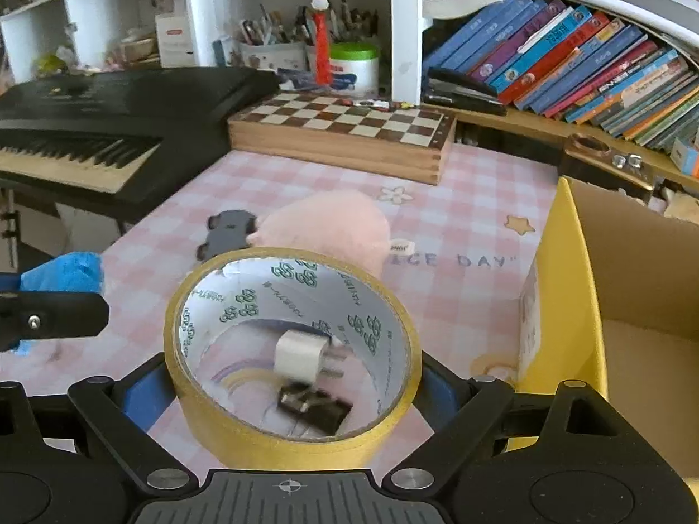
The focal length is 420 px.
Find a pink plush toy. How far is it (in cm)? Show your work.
Position in the image: (341, 225)
Edge pixels: (274, 211), (389, 239)
Apparent size = √((389 - 274)² + (239 - 211)²) = 118 px
Physical size ≈ 9.1 cm
Depth = focal length · physical size / apparent size = 420 · 9.1 / 118 = 32.4 cm
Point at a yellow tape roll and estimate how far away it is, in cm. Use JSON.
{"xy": [263, 283], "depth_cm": 15.3}
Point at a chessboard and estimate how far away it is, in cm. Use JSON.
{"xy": [400, 142], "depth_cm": 45.3}
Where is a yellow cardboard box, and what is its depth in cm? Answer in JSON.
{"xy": [630, 298], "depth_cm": 25.8}
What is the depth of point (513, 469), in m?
0.052
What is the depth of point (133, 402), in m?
0.094
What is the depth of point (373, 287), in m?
0.142
